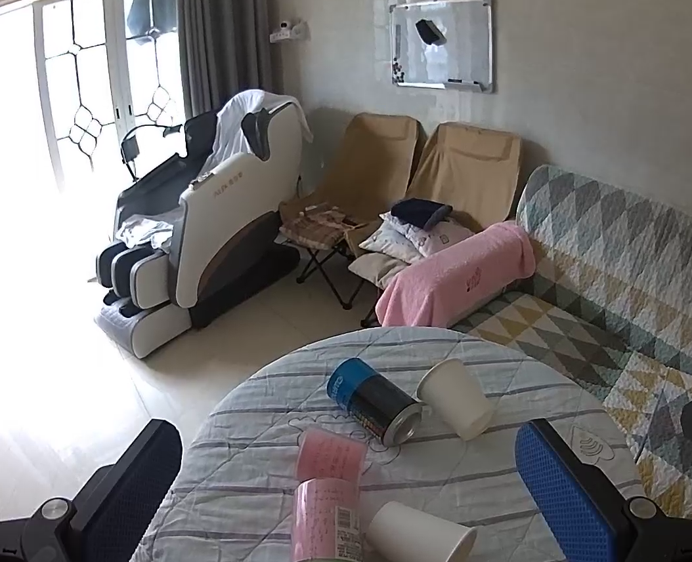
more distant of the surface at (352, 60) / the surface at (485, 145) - the surface at (352, 60)
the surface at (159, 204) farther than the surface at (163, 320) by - 0.31 m
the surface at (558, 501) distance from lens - 0.08 m
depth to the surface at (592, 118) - 1.23 m
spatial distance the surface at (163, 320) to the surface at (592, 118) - 2.02 m
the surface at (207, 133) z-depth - 2.21 m
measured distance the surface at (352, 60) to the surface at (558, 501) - 2.39 m
